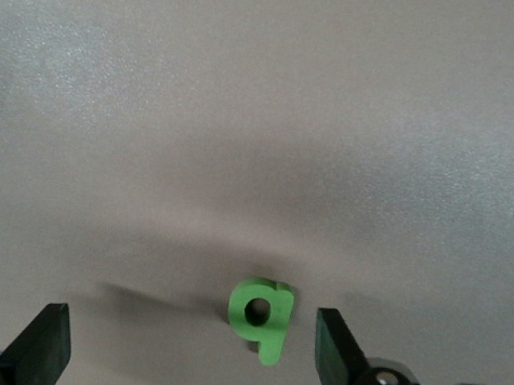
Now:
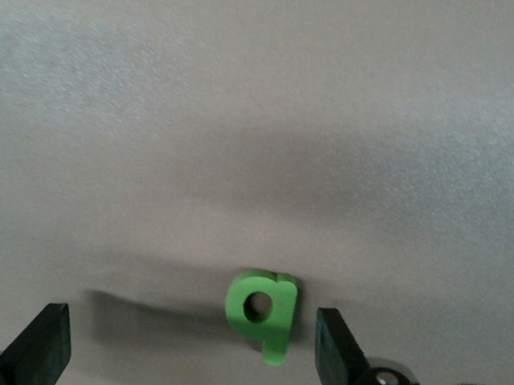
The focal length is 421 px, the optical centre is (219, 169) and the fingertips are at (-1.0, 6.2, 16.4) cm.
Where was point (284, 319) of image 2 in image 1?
[281, 323]
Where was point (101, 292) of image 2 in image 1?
[111, 288]
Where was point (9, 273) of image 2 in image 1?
[26, 267]
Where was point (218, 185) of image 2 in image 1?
[228, 199]
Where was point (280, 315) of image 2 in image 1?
[278, 319]
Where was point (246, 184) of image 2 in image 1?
[252, 197]
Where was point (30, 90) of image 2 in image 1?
[61, 99]
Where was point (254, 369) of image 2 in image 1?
[251, 367]
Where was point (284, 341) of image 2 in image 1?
[279, 342]
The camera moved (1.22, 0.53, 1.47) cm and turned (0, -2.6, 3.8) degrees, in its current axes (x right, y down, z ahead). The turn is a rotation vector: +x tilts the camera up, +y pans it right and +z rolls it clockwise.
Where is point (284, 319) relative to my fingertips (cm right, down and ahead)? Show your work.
Match in image 1: (281, 323)
Lens distortion: small
Corrected for the turn = (281, 323) rotated by (0, 2.6, -3.8) degrees = (311, 319)
Shift in x = 311 - 284 = 27 px
Pixels from centre = 311 - 219 = 92 px
Depth = (focal length * move right - pixels from centre * move ahead) / shift = (421 * 1.22 - 92 * 1.47) / 27 = (513.62 - 135.24) / 27 = 378.38 / 27 = 14.0 cm
Right of the camera = (x - centre x) * depth / focal length = (284 - 219) * 14.0 / 421 = 2.2 cm
Down from the camera = (y - centre y) * depth / focal length = (319 - 169) * 14.0 / 421 = 5.0 cm
From the fingertips = (right, down, depth) - fingertips = (2.2, 5.0, 14.0) - (-1.0, 6.2, 16.4) = (3.2, -1.2, -2.4) cm
Would the fingertips close on that exact spot? maybe
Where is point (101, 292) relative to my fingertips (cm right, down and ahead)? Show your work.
Match in image 1: (111, 288)
Lens distortion: small
Corrected for the turn = (111, 288) rotated by (0, 2.6, -3.8) degrees = (139, 293)
Shift in x = 139 - 101 = 38 px
Pixels from centre = 139 - 219 = -80 px
Depth = (focal length * move right - pixels from centre * move ahead) / shift = (421 * 1.22 - (-80) * 1.47) / 38 = (513.62 - (-117.6)) / 38 = 631.22 / 38 = 16.6 cm
Right of the camera = (x - centre x) * depth / focal length = (101 - 219) * 16.6 / 421 = -4.7 cm
Down from the camera = (y - centre y) * depth / focal length = (292 - 169) * 16.6 / 421 = 4.8 cm
From the fingertips = (right, down, depth) - fingertips = (-4.7, 4.8, 16.6) - (-1.0, 6.2, 16.4) = (-3.7, -1.4, 0.2) cm
Would the fingertips close on that exact spot? maybe
